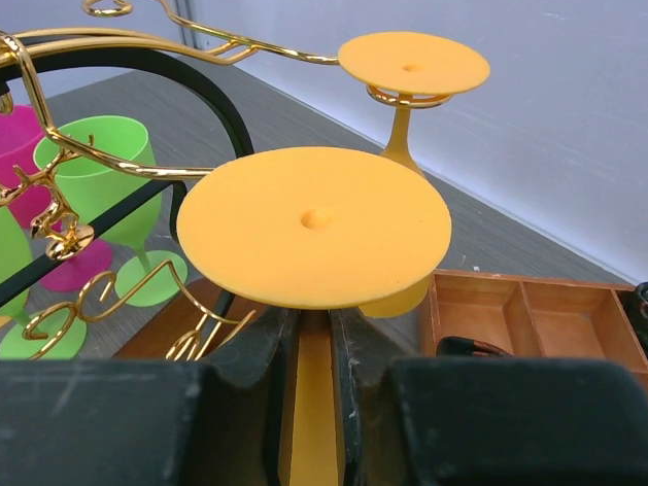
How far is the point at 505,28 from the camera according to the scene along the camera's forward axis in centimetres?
43.2

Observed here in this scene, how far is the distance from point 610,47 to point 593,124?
0.072m

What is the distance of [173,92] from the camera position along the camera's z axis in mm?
701

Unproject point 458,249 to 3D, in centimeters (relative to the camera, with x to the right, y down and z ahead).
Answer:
(15.6, 0.8, 47.0)

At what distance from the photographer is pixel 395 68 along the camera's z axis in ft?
0.649

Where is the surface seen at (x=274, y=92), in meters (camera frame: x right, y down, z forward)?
(-0.087, -0.266, 0.713)

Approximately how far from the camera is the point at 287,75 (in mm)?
709

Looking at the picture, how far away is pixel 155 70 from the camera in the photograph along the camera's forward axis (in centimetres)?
18.4

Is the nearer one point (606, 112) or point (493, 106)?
point (606, 112)

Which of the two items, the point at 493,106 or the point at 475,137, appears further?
the point at 475,137

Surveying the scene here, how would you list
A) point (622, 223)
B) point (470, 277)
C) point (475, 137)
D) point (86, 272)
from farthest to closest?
1. point (475, 137)
2. point (622, 223)
3. point (86, 272)
4. point (470, 277)

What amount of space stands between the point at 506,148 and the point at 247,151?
0.363 m

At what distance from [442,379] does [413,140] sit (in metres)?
0.593

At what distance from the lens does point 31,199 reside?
0.332 m

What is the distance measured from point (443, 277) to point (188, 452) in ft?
1.223

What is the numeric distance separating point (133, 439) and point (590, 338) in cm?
45.8

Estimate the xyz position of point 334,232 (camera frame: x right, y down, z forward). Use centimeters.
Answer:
(0.3, -0.3, 11.0)

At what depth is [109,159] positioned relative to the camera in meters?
0.142

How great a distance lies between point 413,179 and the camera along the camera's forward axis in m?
0.129

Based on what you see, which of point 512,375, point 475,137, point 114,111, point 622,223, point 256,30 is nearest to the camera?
point 512,375

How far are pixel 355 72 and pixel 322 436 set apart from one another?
0.505 feet

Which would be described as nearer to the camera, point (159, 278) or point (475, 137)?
point (159, 278)

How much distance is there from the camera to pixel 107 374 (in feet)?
0.110
